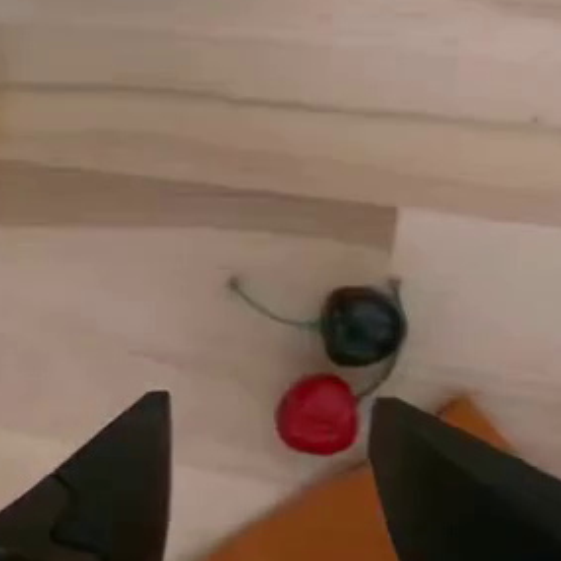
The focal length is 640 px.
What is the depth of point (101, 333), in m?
0.218
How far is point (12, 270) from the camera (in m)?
0.222
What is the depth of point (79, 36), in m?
0.213
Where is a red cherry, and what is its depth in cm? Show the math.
Location: (317, 424)
Opposite edges: (276, 414), (355, 414)
Span in the image = 355 - 276 = 79 px
Physical span ≈ 2.3 cm
Depth = focal length * physical span / span in the image = 640 * 2.3 / 79 = 18.6 cm
